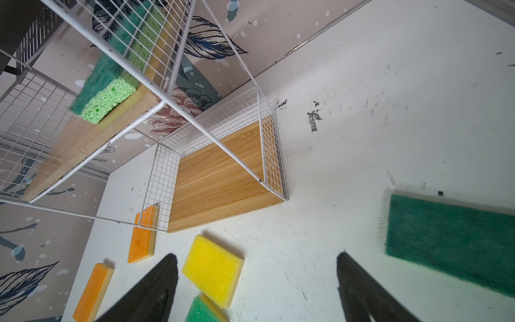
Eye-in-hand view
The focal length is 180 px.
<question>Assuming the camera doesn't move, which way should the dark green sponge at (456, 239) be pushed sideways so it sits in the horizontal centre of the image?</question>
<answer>left</answer>
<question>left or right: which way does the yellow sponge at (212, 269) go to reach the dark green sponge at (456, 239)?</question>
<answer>right</answer>
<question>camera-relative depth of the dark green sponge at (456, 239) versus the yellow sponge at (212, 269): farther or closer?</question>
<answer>closer</answer>
